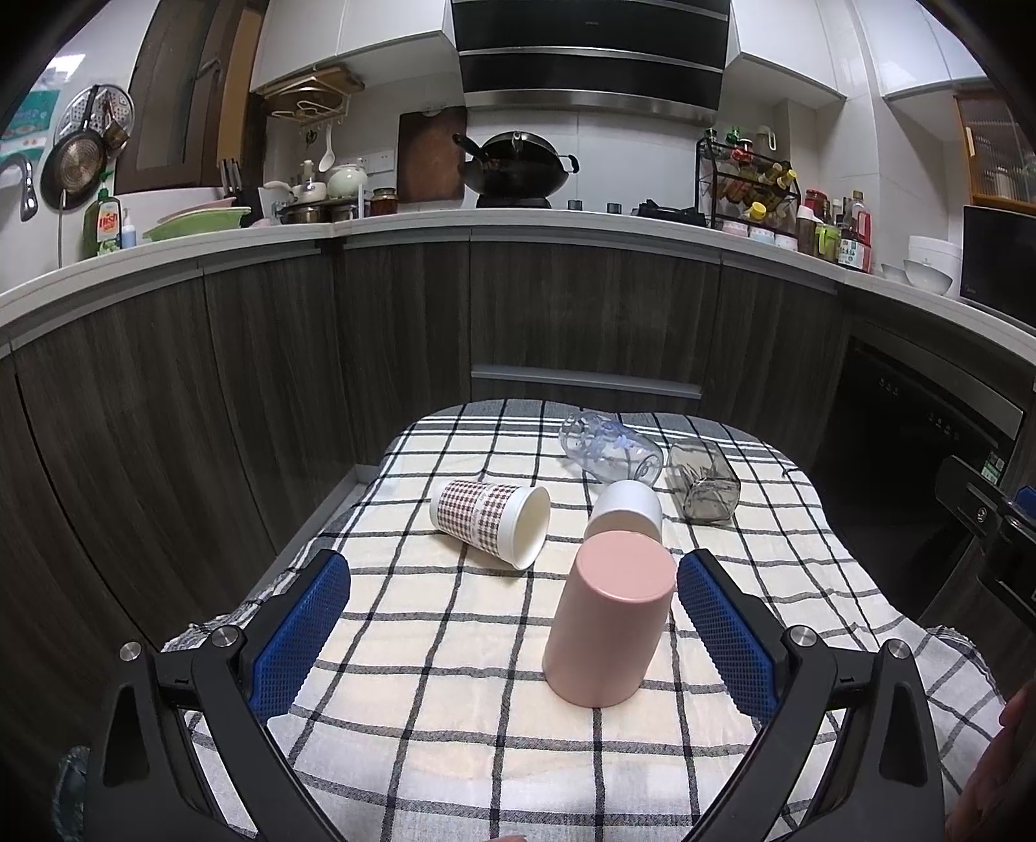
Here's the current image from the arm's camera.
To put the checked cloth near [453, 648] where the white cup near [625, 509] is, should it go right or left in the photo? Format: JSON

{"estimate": "right"}

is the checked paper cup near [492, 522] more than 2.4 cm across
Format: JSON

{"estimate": true}

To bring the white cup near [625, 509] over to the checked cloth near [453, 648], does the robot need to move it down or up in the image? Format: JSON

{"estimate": "down"}

